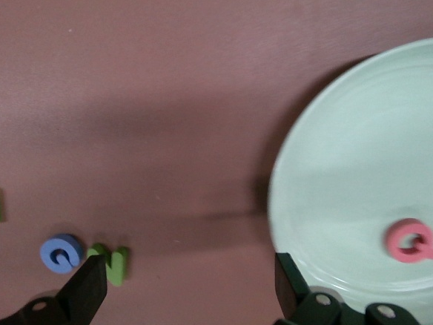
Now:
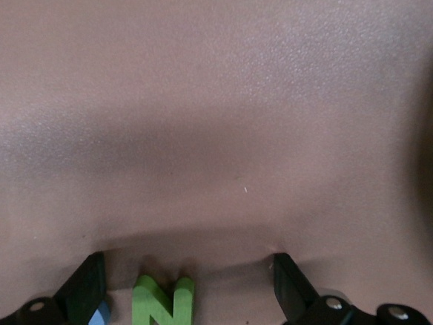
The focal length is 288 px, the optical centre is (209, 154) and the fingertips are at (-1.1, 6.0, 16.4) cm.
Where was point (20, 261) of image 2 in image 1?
[24, 226]
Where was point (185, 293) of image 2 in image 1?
[119, 255]
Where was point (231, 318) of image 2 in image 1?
[149, 273]
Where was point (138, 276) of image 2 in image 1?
[93, 243]
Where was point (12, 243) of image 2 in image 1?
[19, 214]
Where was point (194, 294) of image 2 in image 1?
[127, 257]
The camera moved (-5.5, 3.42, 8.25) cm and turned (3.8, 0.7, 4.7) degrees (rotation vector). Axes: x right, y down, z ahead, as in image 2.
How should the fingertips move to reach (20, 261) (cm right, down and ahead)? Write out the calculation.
Same point in image 1: (24, 226)
Lens distortion: small
Without the rotation = (24, 226) rotated by (-3.8, -0.7, -4.7) degrees = (23, 263)
Disparity in x = 23 - 20 = 3 px, too small to triangulate
Depth: about 14.5 cm
Right of the camera = (x - centre x) * depth / focal length = (20 - 209) * 14.5 / 288 = -9.5 cm
Down from the camera = (y - centre y) * depth / focal length = (261 - 154) * 14.5 / 288 = 5.4 cm
From the fingertips = (right, down, depth) - fingertips = (-9.5, 5.4, 14.5) - (-1.1, 6.0, 16.4) = (-8.4, -0.6, -1.9) cm
If I closed now, would that point be between the fingertips? no
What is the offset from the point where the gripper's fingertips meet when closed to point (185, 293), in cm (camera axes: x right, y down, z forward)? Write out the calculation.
Same point in image 1: (119, 255)
Lens distortion: small
Without the rotation = (119, 255) rotated by (-3.8, -0.7, -4.7) degrees = (122, 285)
Disparity in x = 122 - 185 = -63 px
Pixels from centre = 122 - 209 = -87 px
Depth = (focal length * move right - pixels from centre * move ahead) / disparity = (288 * (-5.5) - (-87) * 8.25) / (-63) = (-1584 - (-717.75)) / (-63) = -866.25 / (-63) = 13.8 cm
Right of the camera = (x - centre x) * depth / focal length = (185 - 209) * 13.8 / 288 = -1.2 cm
Down from the camera = (y - centre y) * depth / focal length = (293 - 154) * 13.8 / 288 = 6.7 cm
From the fingertips = (right, down, depth) - fingertips = (-1.2, 6.7, 13.8) - (-1.1, 6.0, 16.4) = (-0.1, 0.7, -2.6) cm
If I closed now, would that point be between the fingertips? maybe
